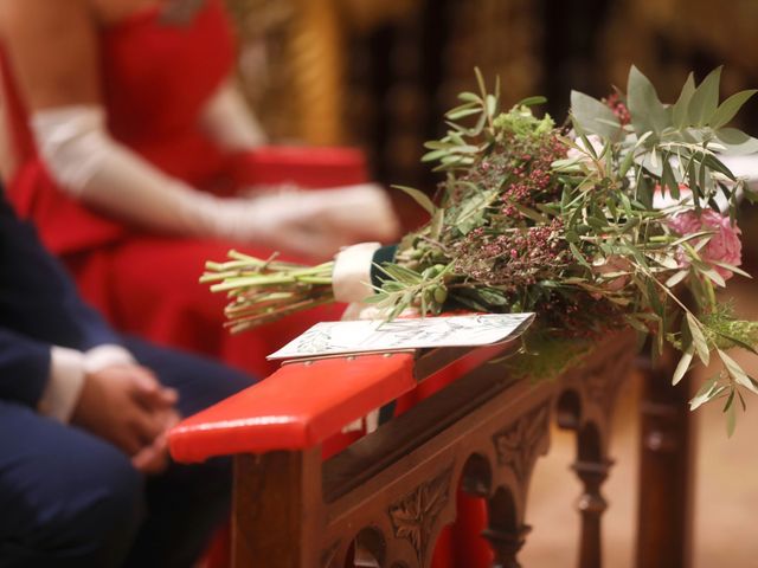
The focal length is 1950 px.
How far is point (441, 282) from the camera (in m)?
1.51
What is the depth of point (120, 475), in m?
1.79
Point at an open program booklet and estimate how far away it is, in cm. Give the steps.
Position in the image: (405, 335)
Edges: (268, 356), (533, 318)
Span in the image = √((533 - 268)² + (356 - 318)²) = 268 px
Physical span ≈ 20.0 cm
Distance from the camera = focal length · physical span / span in the image = 1950 · 20.0 / 268 = 145.5 cm
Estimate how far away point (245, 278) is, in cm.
162.1
